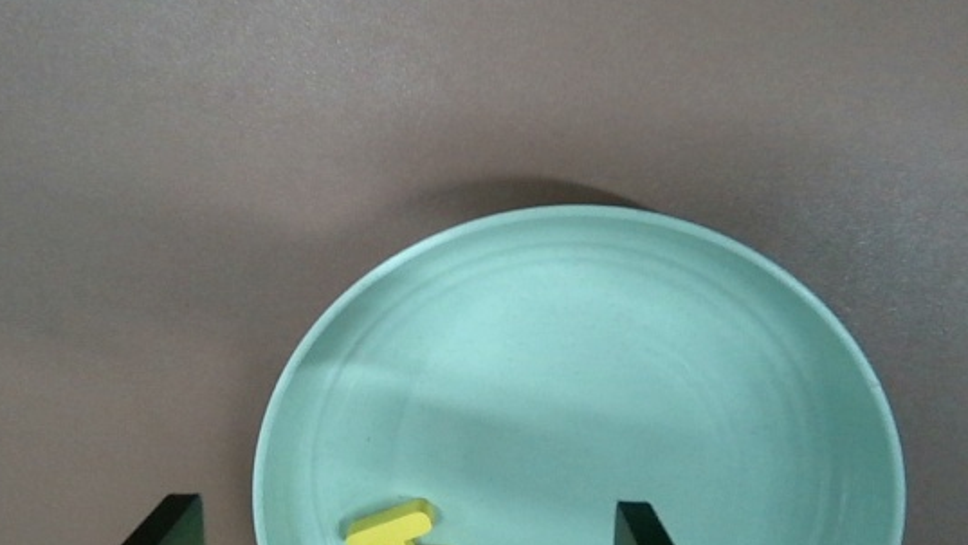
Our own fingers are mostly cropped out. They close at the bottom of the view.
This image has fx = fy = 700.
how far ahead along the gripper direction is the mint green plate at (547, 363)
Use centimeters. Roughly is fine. Roughly 7 centimeters ahead of the tips.
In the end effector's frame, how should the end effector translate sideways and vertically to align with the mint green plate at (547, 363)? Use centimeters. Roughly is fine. Go 4 centimeters right and 3 centimeters up.
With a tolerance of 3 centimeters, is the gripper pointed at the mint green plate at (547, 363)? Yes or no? No
